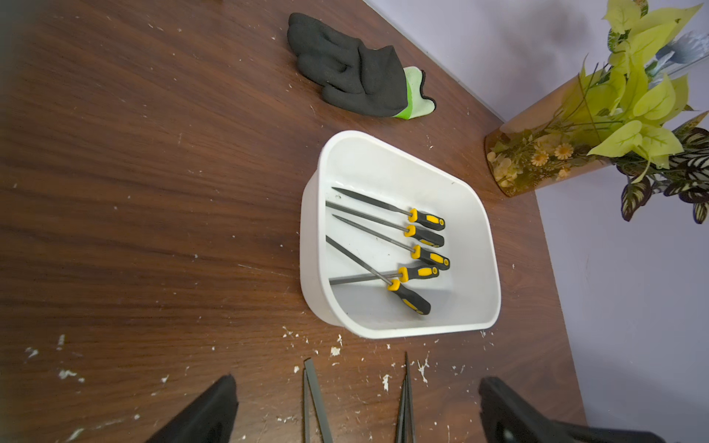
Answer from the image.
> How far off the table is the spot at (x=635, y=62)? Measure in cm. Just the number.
22.4
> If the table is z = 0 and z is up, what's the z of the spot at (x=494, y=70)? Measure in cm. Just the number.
5.2
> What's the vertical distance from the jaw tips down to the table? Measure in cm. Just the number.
12.8
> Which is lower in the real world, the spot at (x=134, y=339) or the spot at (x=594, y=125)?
spot at (x=134, y=339)
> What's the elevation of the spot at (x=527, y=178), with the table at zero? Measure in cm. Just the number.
5.5
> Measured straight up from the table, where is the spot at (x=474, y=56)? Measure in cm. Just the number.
4.4
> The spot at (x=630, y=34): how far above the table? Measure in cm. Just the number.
22.8
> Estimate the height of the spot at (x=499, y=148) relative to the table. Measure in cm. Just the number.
3.2
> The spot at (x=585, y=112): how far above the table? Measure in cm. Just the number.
16.3
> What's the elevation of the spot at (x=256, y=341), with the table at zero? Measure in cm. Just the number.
0.0
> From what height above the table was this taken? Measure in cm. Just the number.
21.4
